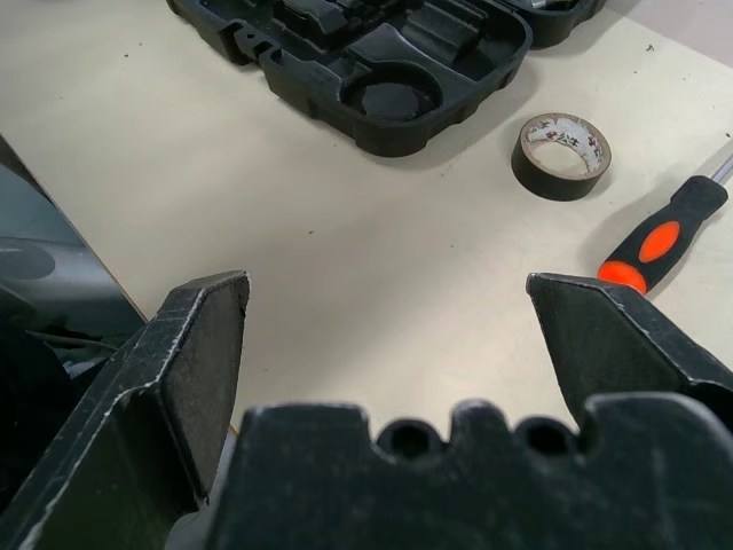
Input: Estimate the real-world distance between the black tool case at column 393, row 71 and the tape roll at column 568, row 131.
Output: 11.0 cm
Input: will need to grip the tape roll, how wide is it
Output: 4.8 cm
